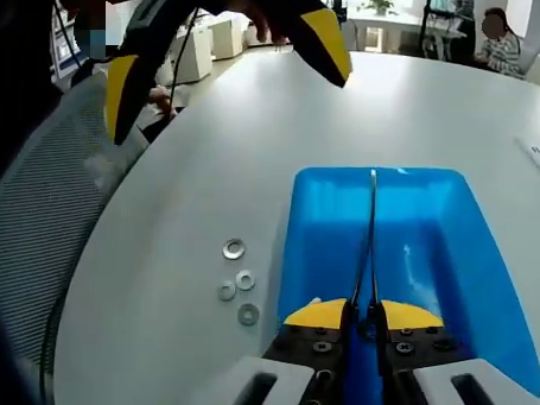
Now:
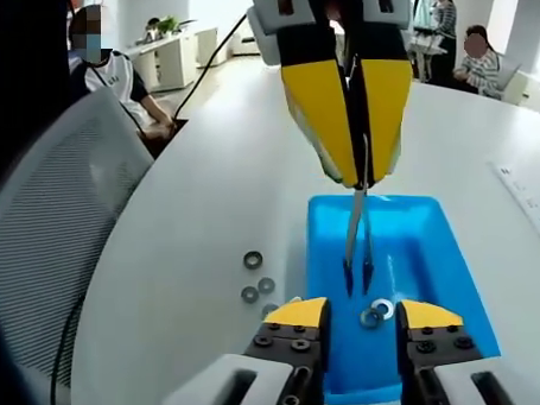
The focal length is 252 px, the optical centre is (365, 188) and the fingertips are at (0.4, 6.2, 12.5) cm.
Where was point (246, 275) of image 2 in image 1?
[226, 267]
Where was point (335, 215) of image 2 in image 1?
[332, 192]
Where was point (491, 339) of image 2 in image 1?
[528, 342]
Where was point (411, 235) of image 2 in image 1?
[430, 218]
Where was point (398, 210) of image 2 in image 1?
[414, 187]
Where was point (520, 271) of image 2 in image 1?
out of view
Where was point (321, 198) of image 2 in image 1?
[314, 171]
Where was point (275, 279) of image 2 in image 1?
[260, 271]
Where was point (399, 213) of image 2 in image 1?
[415, 190]
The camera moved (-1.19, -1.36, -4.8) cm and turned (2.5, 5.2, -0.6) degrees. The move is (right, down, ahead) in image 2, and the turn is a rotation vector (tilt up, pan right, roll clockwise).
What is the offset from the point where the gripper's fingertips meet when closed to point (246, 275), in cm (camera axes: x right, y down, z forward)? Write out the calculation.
Same point in image 1: (226, 267)
Lens distortion: significant, but it mostly cancels in the depth
With the camera's turn undone = (226, 267) rotated by (-2.5, -5.2, 0.6) degrees = (191, 283)
Shift in x = 191 − 246 = -55 px
Pixels from centre = 191 − 365 = -174 px
Depth = (focal length × move right − pixels from centre × move ahead) ÷ shift = (252 × (-1.19) − (-174) × (-4.8)) ÷ (-55) = (-299.88 − 835.2) ÷ (-55) = -1135.08 ÷ (-55) = 20.6 cm
Right of the camera ≈ -11.1 cm
Down from the camera ≈ 8.2 cm
Offset = (right, down, depth) − fingertips = (-11.1, 8.2, 20.6) − (0.4, 6.2, 12.5) = (-11.5, 2.0, 8.1) cm
Between the fingers? no
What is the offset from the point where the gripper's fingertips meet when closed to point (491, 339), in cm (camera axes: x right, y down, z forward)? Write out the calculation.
Same point in image 1: (528, 342)
Lens distortion: too large to triangulate
Depth by eye ≈ 13.3 cm
Right of the camera ≈ 8.6 cm
Down from the camera ≈ 10.3 cm
Offset = (right, down, depth) − fingertips = (8.6, 10.3, 13.3) − (0.4, 6.2, 12.5) = (8.2, 4.1, 0.8) cm
Between the fingers? no
